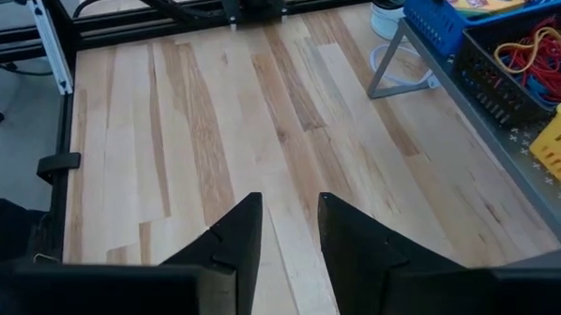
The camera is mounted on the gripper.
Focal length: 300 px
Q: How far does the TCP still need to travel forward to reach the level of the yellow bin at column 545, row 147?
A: 6.3 inches.
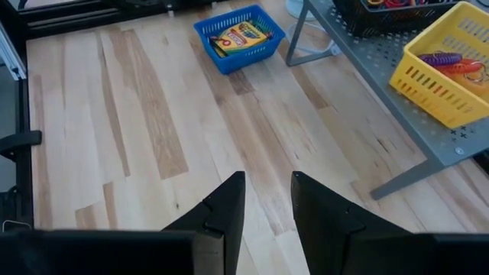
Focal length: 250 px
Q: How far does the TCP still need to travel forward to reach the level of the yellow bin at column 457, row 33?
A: 10.7 inches.
